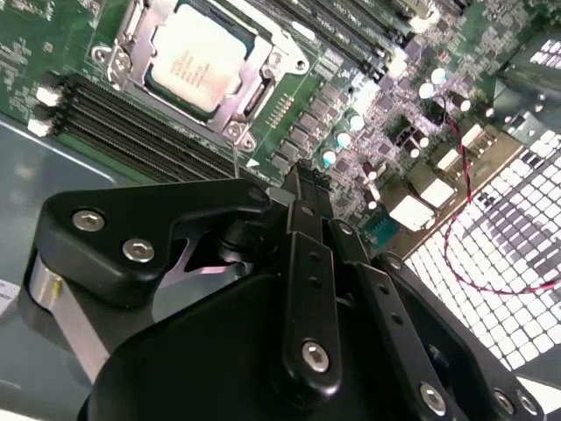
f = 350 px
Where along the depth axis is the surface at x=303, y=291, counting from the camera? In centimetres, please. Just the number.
7.7
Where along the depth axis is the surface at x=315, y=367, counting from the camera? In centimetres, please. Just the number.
6.0
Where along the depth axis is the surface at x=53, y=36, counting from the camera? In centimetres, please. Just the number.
18.3
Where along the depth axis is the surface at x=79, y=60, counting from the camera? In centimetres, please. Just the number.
19.0
